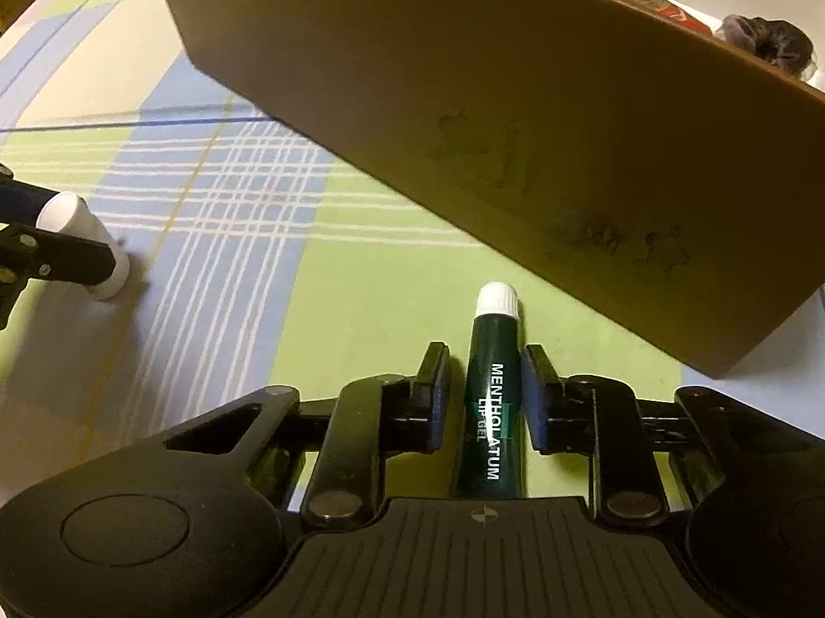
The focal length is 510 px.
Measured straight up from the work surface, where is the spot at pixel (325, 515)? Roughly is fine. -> 10 centimeters
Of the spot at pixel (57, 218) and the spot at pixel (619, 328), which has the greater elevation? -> the spot at pixel (57, 218)
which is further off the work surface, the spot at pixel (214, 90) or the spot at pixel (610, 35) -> the spot at pixel (610, 35)
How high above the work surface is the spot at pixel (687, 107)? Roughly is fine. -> 10 centimeters
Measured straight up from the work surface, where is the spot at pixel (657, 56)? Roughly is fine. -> 11 centimeters
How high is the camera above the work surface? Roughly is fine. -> 16 centimeters
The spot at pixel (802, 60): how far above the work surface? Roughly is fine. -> 4 centimeters
